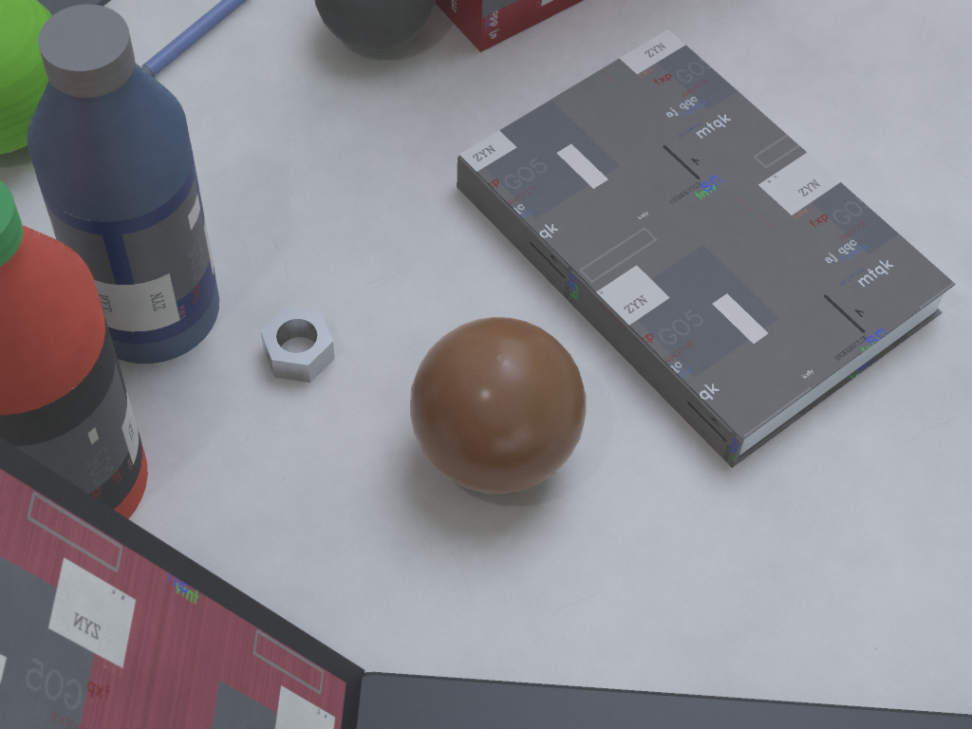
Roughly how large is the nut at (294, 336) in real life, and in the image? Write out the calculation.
Real span ≈ 3.2 cm
Edge pixels: (284, 309), (311, 381)
Span in pixels = sqrt((311 - 284)^2 + (381 - 309)^2) = 77 px
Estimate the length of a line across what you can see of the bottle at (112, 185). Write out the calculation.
Real span ≈ 5.5 cm
Edge pixels: (46, 206), (194, 160)
Span in pixels = sqrt((194 - 46)^2 + (206 - 160)^2) = 155 px
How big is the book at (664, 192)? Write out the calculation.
Real span ≈ 17.7 cm
Edge pixels: (564, 91), (848, 380)
Span in pixels = sqrt((848 - 564)^2 + (380 - 91)^2) = 405 px
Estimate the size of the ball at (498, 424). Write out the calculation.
Real span ≈ 6.5 cm
Edge pixels: (498, 317), (498, 493)
Span in pixels = 493 - 317 = 176 px
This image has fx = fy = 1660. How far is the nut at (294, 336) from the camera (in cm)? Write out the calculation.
Distance from the camera = focal length * real span / span in pixels = 1660 * 3.2 / 77 = 69.0 cm
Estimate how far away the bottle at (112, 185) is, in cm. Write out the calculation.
Distance from the camera = focal length * real span / span in pixels = 1660 * 5.5 / 155 = 58.9 cm
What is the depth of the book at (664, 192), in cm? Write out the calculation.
Distance from the camera = focal length * real span / span in pixels = 1660 * 17.7 / 405 = 72.5 cm
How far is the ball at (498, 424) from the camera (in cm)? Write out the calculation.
Distance from the camera = focal length * real span / span in pixels = 1660 * 6.5 / 176 = 61.3 cm
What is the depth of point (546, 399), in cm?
60.0
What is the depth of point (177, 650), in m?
0.508
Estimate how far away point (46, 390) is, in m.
0.538
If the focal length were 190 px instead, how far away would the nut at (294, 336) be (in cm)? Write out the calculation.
Distance from the camera = focal length * real span / span in pixels = 190 * 3.2 / 77 = 7.9 cm
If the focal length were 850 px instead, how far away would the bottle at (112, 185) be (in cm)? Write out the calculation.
Distance from the camera = focal length * real span / span in pixels = 850 * 5.5 / 155 = 30.2 cm
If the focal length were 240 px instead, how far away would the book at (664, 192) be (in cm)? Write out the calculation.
Distance from the camera = focal length * real span / span in pixels = 240 * 17.7 / 405 = 10.5 cm
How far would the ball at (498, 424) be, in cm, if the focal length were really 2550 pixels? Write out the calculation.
Distance from the camera = focal length * real span / span in pixels = 2550 * 6.5 / 176 = 94.2 cm
